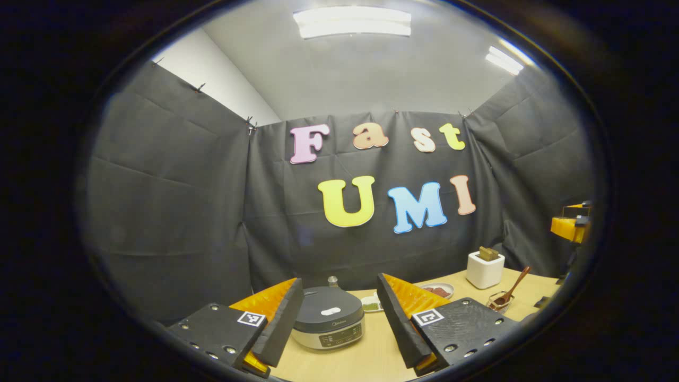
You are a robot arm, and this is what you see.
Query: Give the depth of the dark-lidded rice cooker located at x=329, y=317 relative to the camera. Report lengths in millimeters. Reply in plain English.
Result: The z-distance from the camera to the dark-lidded rice cooker located at x=329, y=317 is 313 millimeters.
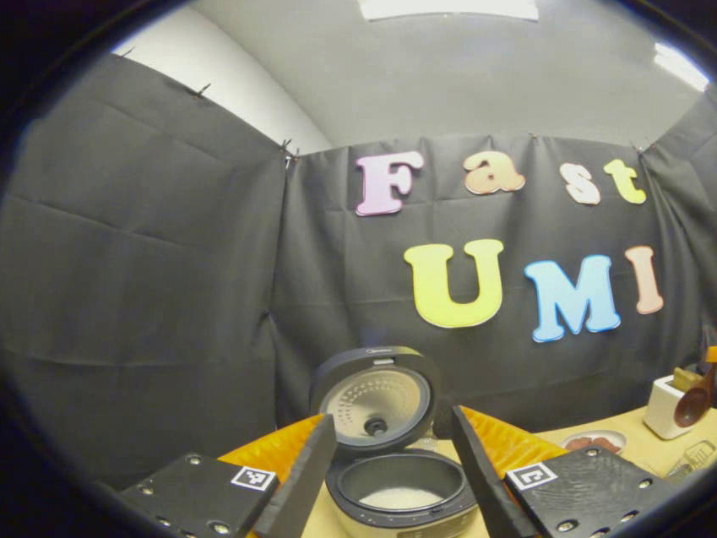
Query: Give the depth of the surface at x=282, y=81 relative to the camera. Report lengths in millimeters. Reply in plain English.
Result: The z-distance from the camera to the surface at x=282, y=81 is 2121 millimeters.
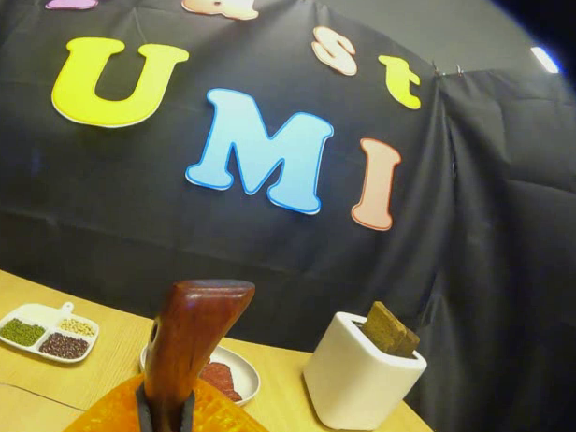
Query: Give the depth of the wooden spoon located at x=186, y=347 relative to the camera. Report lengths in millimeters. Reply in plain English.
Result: The z-distance from the camera to the wooden spoon located at x=186, y=347 is 83 millimeters.
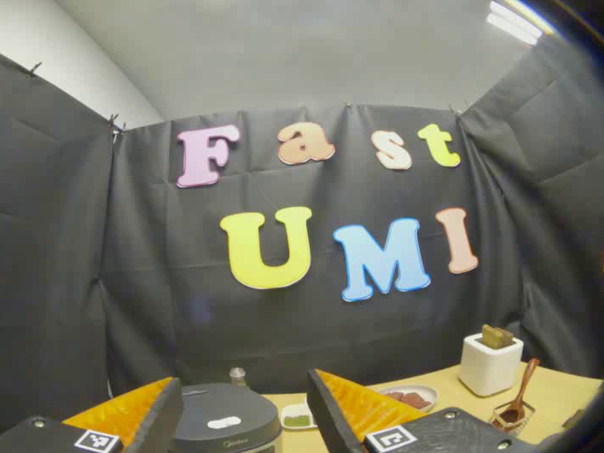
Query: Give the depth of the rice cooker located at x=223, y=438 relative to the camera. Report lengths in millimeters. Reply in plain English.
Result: The z-distance from the camera to the rice cooker located at x=223, y=438 is 259 millimeters.
